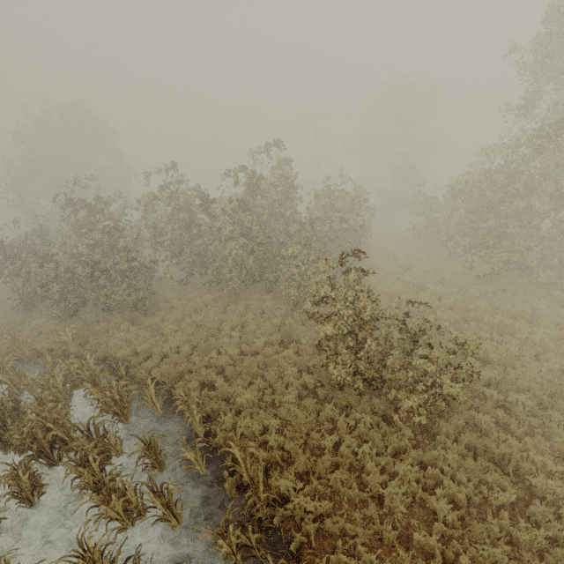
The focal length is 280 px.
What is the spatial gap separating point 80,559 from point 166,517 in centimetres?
149

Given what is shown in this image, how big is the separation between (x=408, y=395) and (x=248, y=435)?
14.4 ft

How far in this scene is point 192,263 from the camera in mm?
16922

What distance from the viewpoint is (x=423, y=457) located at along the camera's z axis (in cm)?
657

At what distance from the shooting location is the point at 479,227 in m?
13.8

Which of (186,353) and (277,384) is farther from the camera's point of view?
(186,353)

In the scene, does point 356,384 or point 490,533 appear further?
point 356,384

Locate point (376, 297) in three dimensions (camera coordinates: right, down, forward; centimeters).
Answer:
(265, 43, 790)

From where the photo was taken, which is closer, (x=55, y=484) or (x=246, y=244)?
(x=55, y=484)

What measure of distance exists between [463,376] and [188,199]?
566 inches

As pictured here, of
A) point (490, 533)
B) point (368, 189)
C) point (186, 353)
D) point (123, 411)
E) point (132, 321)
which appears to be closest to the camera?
point (490, 533)

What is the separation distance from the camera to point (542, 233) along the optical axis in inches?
452

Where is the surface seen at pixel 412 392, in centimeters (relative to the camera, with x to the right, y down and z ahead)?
(323, 273, 697)

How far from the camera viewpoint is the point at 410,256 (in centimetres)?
1912

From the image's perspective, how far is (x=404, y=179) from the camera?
25.2m

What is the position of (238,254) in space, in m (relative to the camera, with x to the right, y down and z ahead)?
(-2.17, -1.38, 14.05)

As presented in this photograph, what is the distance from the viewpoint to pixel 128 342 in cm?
1262

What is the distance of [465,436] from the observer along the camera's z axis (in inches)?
270

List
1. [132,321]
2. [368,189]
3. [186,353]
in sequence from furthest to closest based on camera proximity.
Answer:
[368,189] → [132,321] → [186,353]

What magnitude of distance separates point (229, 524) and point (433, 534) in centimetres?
390

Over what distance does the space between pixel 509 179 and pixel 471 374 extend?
10680 mm
